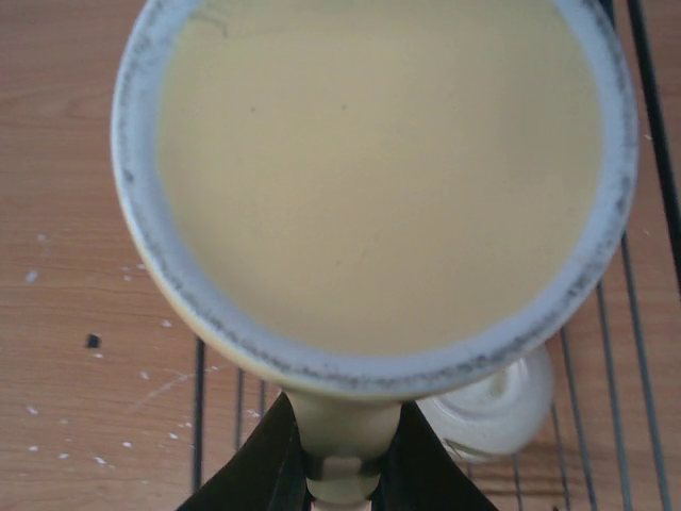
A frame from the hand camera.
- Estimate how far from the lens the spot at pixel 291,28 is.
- 6.2 centimetres
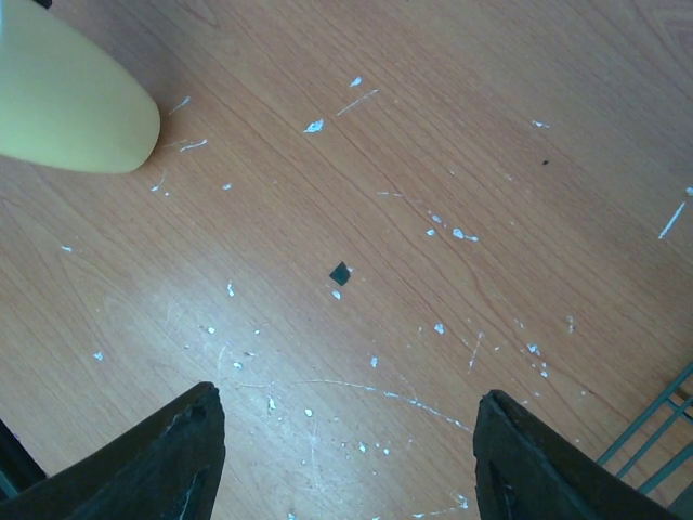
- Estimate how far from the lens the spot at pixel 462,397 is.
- 26.1 centimetres
